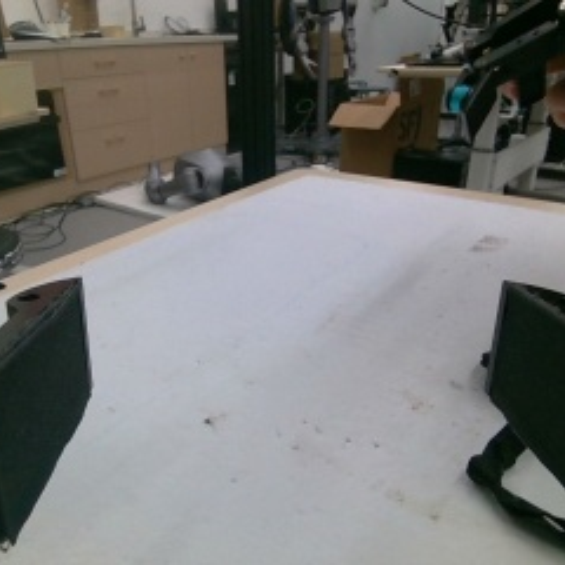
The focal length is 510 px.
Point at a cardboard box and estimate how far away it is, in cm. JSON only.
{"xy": [368, 118], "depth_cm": 226.1}
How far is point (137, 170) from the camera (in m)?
3.211
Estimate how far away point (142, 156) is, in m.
3.216
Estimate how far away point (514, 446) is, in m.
0.245
